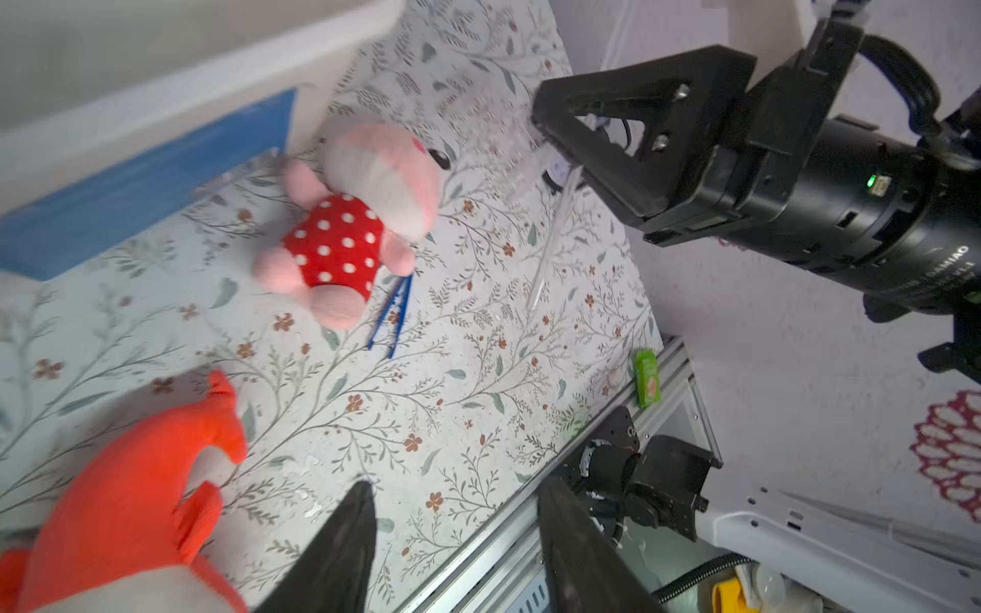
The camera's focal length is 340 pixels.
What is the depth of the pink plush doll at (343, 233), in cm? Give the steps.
True span ≈ 16.3 cm
Edges: (311, 312), (389, 124)
Apparent span = √((389 - 311)² + (312 - 124)²) = 204 px
Depth = focal length · true span / apparent span = 340 · 16.3 / 204 = 27.2 cm
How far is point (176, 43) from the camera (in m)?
0.29
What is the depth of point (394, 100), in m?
0.40
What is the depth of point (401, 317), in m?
0.36
